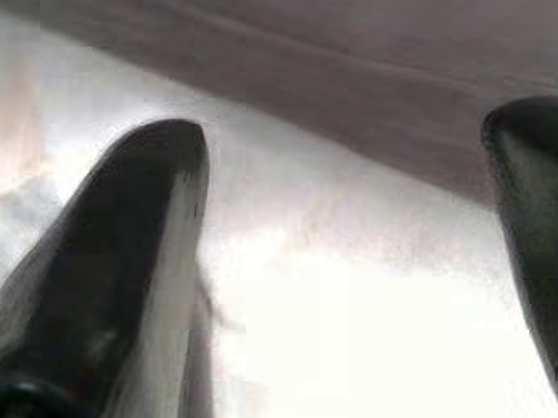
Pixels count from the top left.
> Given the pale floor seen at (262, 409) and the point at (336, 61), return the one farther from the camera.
pale floor seen at (262, 409)
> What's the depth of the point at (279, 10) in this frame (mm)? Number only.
223
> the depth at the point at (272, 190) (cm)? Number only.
61.5
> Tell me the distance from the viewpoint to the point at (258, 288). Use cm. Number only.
65.0
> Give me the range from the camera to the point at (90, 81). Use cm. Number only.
55.0
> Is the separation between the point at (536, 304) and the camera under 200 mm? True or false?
True
